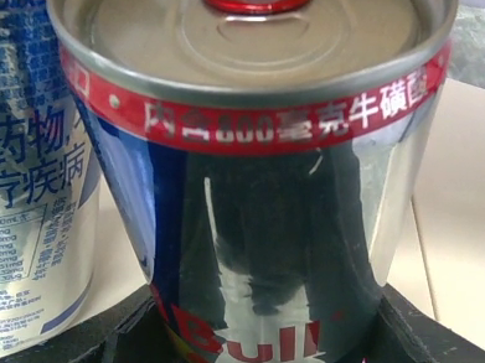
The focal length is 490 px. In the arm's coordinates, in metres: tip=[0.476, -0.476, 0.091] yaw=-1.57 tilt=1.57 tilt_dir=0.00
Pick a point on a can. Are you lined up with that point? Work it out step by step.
Can: at (257, 69)
Spot straight below the gripper: (238, 340)
Offset right in the image ~ -0.031 m (measured parallel to the ground, though from here the point appears right of the landing spot)
Offset up in the image ~ -0.025 m (measured parallel to the ground, though from here the point appears above the landing spot)
Image right, in the arm's axes = (cos(yaw), sin(yaw)) = (cos(-1.57), sin(-1.57)) = (0.001, -1.000)
Image up, in the arm's axes = (-sin(yaw), cos(yaw)) = (1.000, 0.001)
Move = offset right * image right + offset up * image up = -0.031 * (0.001, -1.000) + (-0.025) * (1.000, 0.001) = (-0.025, 0.031) m
New position = tip + move = (0.476, -0.476) + (-0.025, 0.031) = (0.451, -0.445) m
Length of the move = sqrt((-0.025)**2 + 0.031**2) = 0.040 m
Lined up (within 0.02 m)? 0.040 >= 0.02, so no
